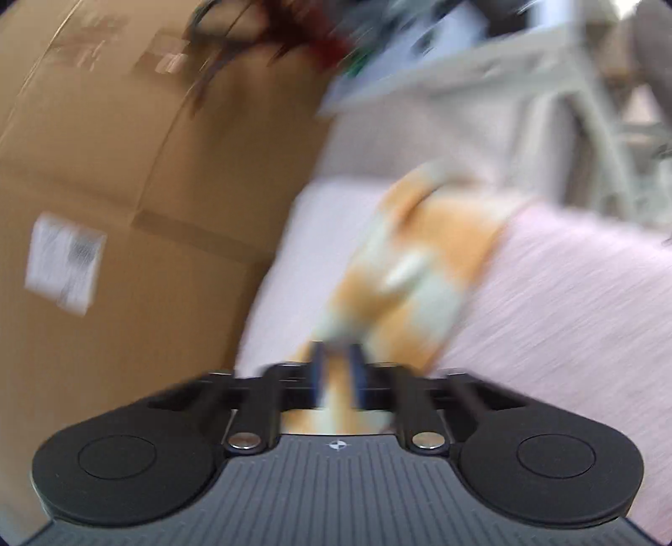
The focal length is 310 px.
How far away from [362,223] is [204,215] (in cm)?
19.4

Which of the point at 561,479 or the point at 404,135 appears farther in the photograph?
the point at 404,135

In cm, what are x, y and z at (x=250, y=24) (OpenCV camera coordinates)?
(-9.4, -26.2, 24.5)

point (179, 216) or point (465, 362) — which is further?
point (179, 216)

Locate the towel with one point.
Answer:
[439,280]

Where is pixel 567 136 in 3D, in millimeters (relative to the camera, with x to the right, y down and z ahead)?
(555, -328, 556)

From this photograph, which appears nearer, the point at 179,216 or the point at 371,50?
the point at 371,50

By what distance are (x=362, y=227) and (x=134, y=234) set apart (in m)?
0.238

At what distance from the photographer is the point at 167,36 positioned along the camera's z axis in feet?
0.742

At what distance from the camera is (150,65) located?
8.99 inches

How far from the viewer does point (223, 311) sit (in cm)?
33.8

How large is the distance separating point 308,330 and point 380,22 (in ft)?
0.852

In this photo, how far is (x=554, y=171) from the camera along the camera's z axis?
21.94 inches

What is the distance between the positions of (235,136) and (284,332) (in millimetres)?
207

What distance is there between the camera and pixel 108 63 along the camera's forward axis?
205 mm

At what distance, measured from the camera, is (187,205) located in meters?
0.288

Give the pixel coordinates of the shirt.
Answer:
(420,269)

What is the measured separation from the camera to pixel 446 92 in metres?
0.287

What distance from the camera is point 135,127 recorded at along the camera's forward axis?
0.790 feet
